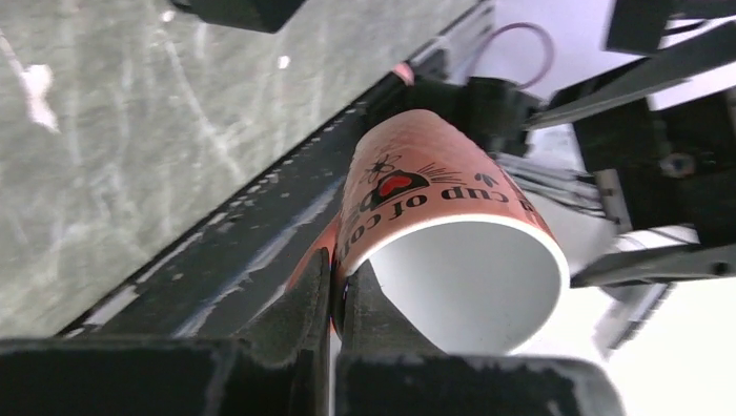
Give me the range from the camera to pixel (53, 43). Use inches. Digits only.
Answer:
8.4
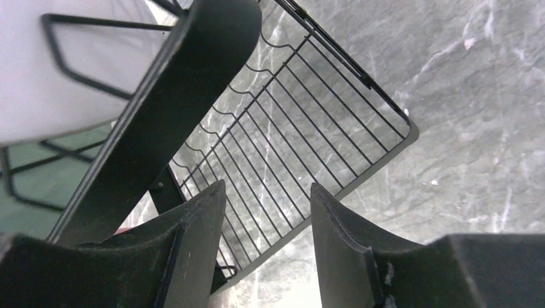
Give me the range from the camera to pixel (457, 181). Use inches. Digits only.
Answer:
9.2
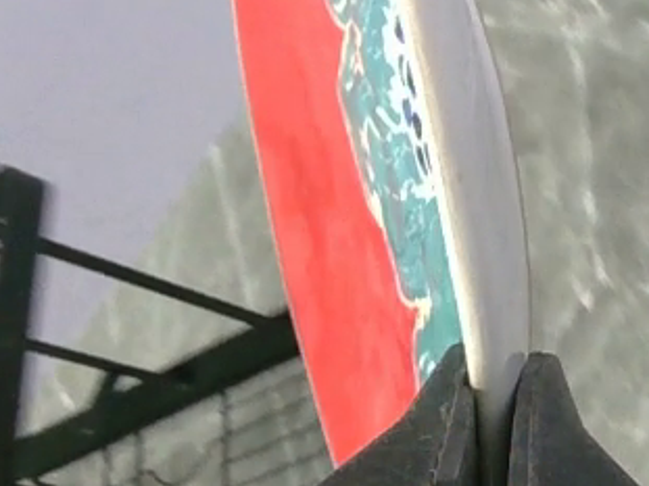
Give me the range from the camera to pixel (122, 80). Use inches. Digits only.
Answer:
29.1
